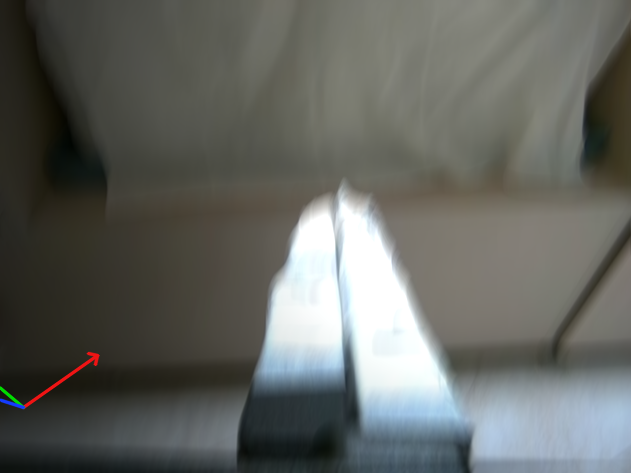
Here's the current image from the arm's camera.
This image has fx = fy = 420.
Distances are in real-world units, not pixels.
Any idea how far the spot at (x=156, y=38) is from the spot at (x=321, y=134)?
221 mm
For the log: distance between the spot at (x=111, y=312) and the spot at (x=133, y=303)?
43 mm
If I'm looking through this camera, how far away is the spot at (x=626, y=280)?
652 mm
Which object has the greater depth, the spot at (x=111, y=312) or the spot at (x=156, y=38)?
the spot at (x=111, y=312)
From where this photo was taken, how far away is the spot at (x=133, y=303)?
613 mm
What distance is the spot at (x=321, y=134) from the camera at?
542 mm
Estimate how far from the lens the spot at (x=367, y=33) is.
485 mm
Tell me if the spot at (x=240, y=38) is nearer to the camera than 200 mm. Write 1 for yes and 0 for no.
0
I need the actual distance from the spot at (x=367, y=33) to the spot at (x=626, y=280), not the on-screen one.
539 mm
